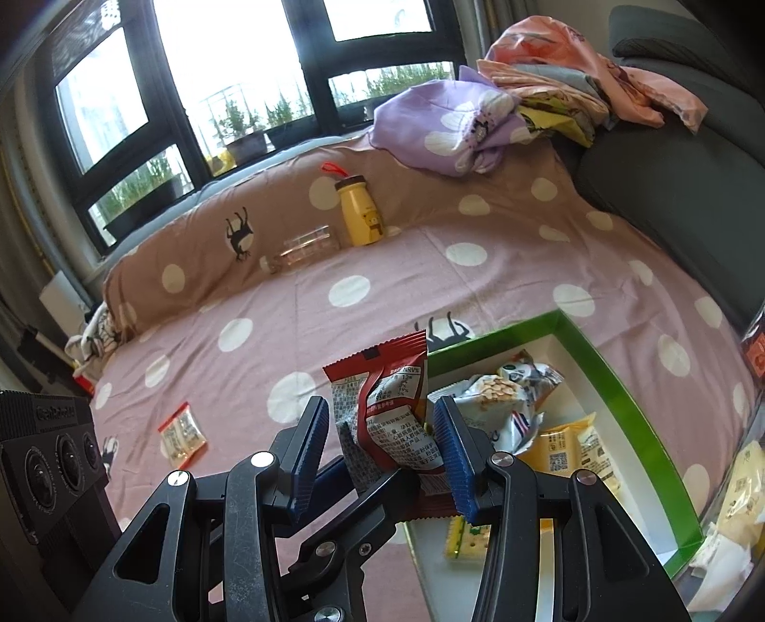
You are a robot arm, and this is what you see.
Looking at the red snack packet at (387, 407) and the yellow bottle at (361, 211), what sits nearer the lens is the red snack packet.
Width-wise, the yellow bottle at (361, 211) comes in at 6.8 cm.
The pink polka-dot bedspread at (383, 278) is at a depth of 46.0 cm.
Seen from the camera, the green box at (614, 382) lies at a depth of 18.9 cm.
